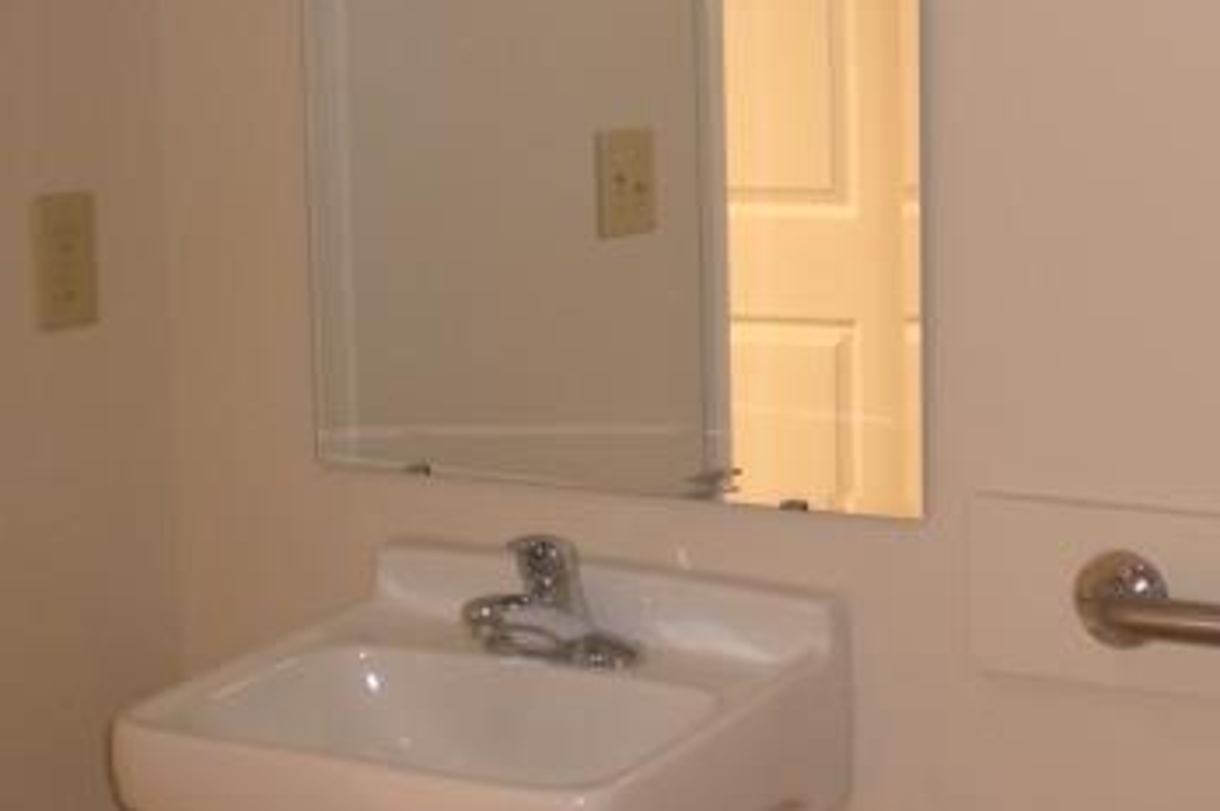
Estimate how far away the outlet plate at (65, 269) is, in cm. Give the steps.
Endpoints: (63, 190), (67, 331)
Actual size ≈ 12.3 cm
Apparent size = √((67 - 63)² + (331 - 190)²) = 141 px
Focal length ≈ 2450 px
Depth = focal length × actual size / apparent size = 2450 × 12.3 / 141 = 213.7 cm
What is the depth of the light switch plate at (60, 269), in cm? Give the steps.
Endpoints: (63, 190), (67, 330)
Actual size ≈ 12.3 cm
Apparent size = √((67 - 63)² + (330 - 190)²) = 140 px
Depth = focal length × actual size / apparent size = 2450 × 12.3 / 140 = 215.2 cm
